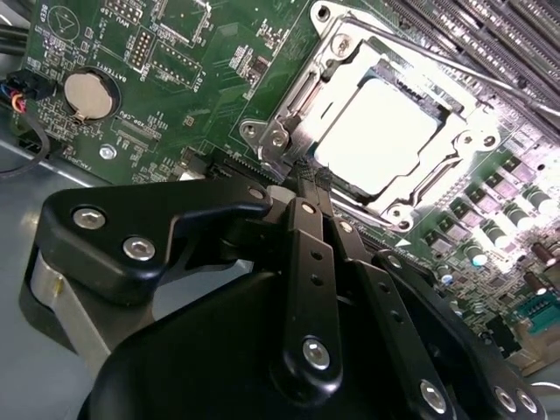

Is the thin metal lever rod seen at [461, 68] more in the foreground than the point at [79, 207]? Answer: No.
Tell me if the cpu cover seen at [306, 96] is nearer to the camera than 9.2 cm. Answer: No.
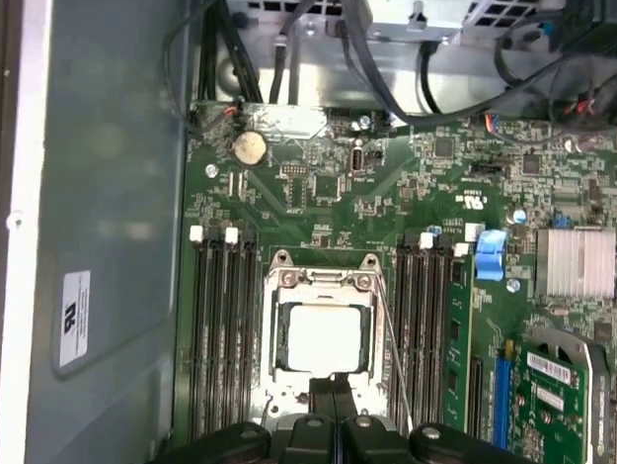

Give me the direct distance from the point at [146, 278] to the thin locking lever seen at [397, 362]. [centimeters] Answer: Roughly 15.5 cm.
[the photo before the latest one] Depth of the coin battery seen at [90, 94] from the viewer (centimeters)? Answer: About 14.6 cm from the camera.
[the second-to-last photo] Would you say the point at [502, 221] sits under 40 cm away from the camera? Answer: Yes.
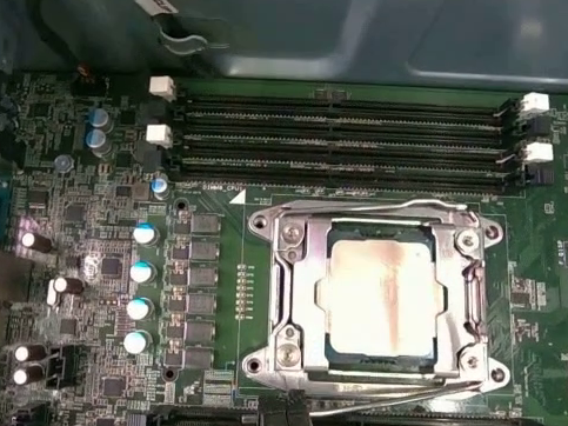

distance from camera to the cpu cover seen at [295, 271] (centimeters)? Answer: The camera is 17.9 cm from the cpu cover seen at [295, 271].
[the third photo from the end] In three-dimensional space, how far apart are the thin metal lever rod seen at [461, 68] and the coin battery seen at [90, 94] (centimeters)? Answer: Around 15.4 cm, point to point.
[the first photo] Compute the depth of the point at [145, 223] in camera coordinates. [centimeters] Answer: Somewhere near 7.9 cm.
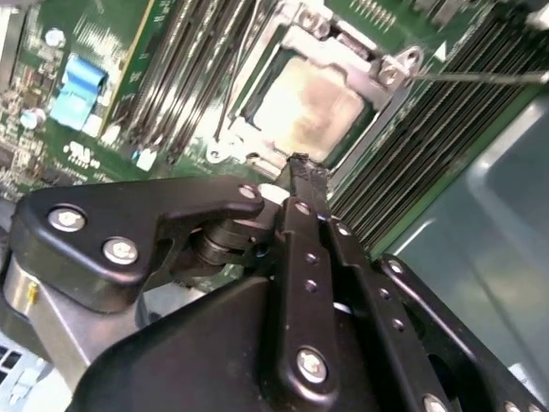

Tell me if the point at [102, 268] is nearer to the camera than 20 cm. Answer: Yes.
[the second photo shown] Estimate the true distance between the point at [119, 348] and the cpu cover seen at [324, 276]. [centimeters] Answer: approx 11.8 cm
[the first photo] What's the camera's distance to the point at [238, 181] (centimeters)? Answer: Approximately 11.5 cm.
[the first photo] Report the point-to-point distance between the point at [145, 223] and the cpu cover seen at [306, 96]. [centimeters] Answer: approx 9.2 cm
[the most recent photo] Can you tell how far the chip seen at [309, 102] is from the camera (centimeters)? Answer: 18.1 cm or so.
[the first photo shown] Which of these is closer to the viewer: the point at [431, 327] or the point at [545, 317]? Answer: The point at [431, 327], it seems.
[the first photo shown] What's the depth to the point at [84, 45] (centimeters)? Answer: It's about 14.1 cm away.
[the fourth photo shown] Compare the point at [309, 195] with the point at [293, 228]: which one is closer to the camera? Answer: The point at [293, 228].
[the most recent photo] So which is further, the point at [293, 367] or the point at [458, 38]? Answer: It's the point at [458, 38].
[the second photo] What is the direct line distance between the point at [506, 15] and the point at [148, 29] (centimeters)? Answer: Approximately 21.4 cm.
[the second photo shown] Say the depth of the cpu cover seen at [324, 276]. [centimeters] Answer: It's about 23.9 cm away.
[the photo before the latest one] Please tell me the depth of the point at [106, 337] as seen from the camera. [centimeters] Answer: I'd say 17.4 cm.
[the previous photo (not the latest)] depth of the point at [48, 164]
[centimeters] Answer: That's 18.7 cm.
